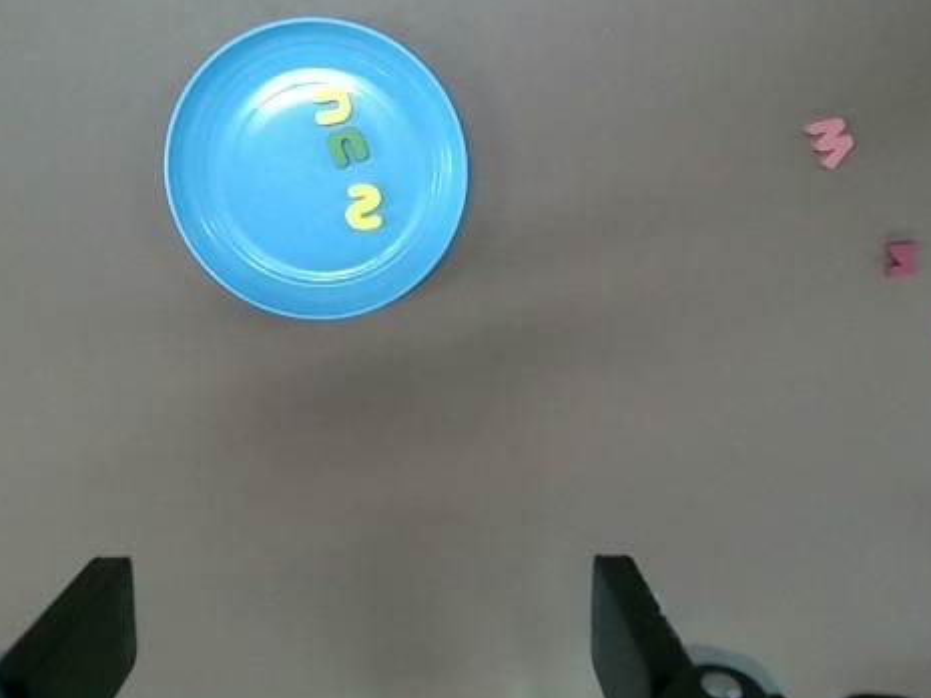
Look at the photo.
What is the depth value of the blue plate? Roughly 52.6cm from the viewpoint.
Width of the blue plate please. Close to 19.9cm.
